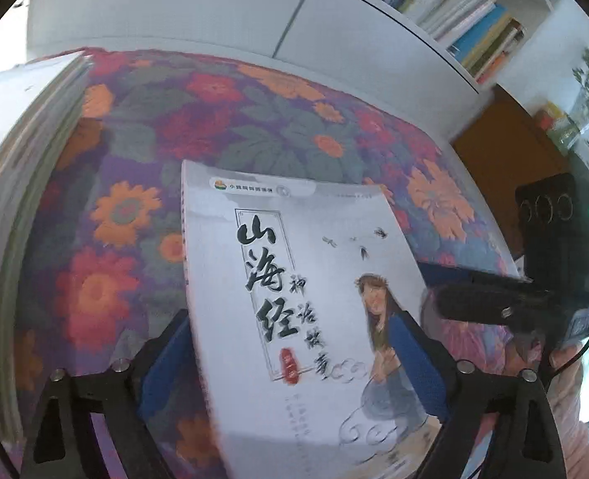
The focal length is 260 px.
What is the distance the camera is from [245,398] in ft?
0.34

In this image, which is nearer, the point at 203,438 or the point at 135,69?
the point at 203,438

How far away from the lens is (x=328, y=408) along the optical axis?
0.12 m

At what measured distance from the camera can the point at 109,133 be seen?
14.3 centimetres

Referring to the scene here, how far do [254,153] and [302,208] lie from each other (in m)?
0.06

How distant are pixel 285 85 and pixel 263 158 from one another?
16.8 cm

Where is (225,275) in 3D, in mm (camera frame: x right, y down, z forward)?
(-37, 19, 134)

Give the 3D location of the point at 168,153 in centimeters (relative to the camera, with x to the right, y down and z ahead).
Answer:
(-8.9, -6.1, 15.8)

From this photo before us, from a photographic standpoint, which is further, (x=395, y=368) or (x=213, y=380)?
(x=395, y=368)

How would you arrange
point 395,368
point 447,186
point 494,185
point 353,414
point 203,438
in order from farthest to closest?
point 494,185 > point 447,186 > point 395,368 > point 353,414 > point 203,438

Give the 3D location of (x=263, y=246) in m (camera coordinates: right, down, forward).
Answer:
(-0.018, 0.004, 0.153)

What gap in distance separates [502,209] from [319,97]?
1.605ft

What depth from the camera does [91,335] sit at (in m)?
0.09

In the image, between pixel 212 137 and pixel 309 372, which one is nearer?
pixel 309 372

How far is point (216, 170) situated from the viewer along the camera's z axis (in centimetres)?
16.9

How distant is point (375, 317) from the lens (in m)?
0.16

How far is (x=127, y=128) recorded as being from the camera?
152 millimetres

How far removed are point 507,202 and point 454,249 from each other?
37.0 cm

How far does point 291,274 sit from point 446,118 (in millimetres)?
636

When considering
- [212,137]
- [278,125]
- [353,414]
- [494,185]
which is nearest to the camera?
[353,414]

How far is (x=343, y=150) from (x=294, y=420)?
239mm

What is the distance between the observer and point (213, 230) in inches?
5.71

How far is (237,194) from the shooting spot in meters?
0.17
